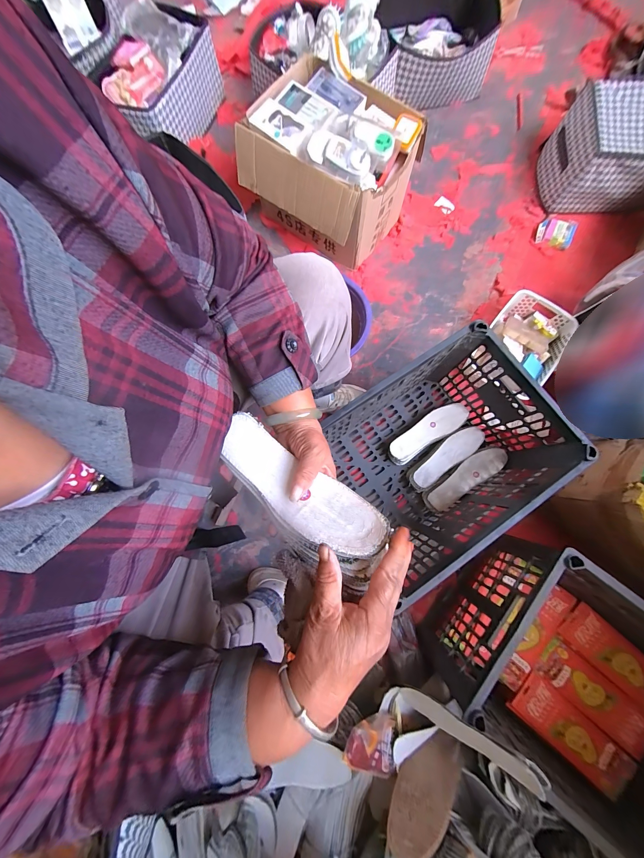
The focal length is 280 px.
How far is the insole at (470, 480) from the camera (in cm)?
73.0
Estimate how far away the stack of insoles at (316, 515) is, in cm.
31.1
